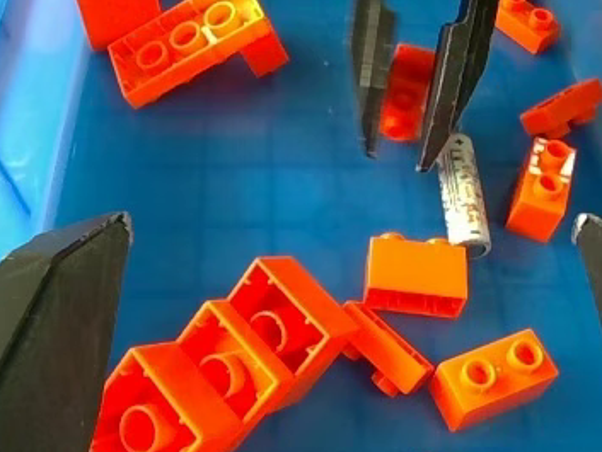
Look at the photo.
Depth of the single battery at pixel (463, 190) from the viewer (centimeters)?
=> 22.1 cm
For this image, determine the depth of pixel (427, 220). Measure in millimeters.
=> 230 mm
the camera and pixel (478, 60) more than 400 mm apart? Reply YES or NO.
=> NO
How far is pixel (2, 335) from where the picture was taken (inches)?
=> 2.6 in
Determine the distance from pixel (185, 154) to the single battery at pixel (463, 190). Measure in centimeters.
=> 9.8 cm
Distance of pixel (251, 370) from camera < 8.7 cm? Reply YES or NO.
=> NO
